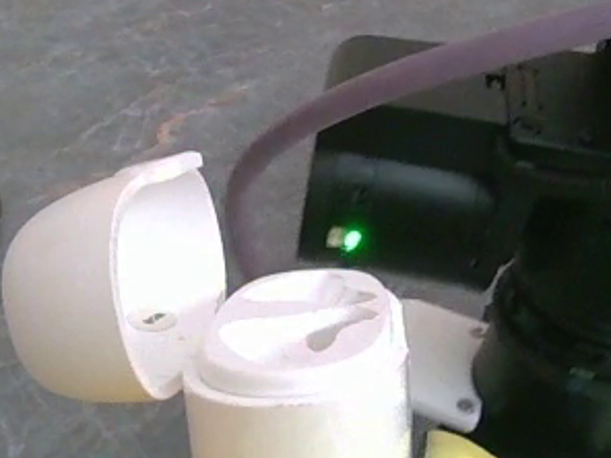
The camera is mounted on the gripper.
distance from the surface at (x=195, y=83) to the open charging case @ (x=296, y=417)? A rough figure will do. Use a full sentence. The distance separating the surface at (x=195, y=83) and the open charging case @ (x=296, y=417) is roughly 50 centimeters.
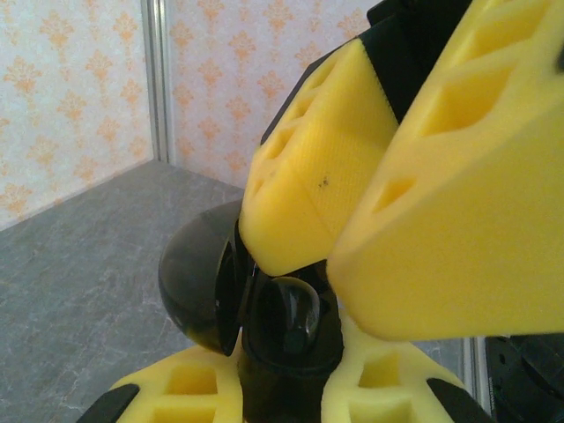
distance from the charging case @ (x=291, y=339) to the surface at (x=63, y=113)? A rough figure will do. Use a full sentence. The distance separating the charging case @ (x=291, y=339) and the surface at (x=63, y=113) is roughly 70 centimeters.
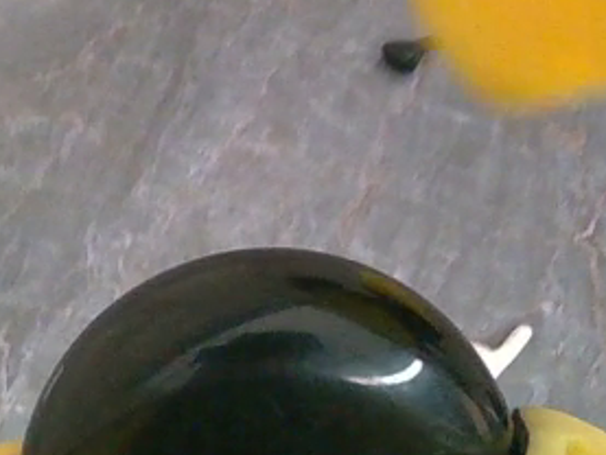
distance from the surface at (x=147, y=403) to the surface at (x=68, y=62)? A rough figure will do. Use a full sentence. The distance separating the surface at (x=147, y=403) and the surface at (x=68, y=62) is roughly 29 centimeters.
